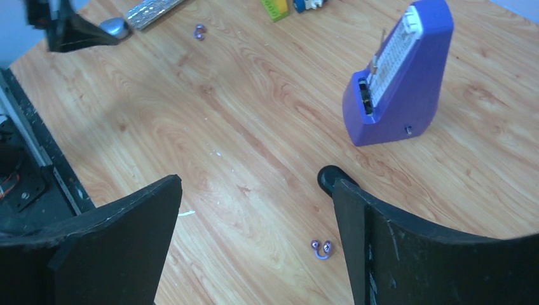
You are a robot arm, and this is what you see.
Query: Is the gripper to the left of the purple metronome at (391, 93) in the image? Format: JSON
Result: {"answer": true}
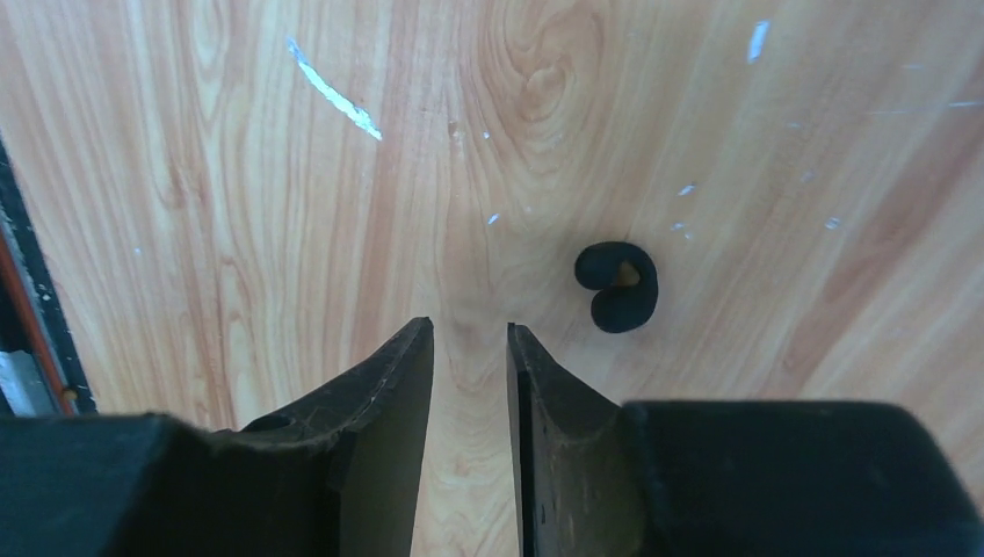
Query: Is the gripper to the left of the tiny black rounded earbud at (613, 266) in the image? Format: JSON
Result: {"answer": true}
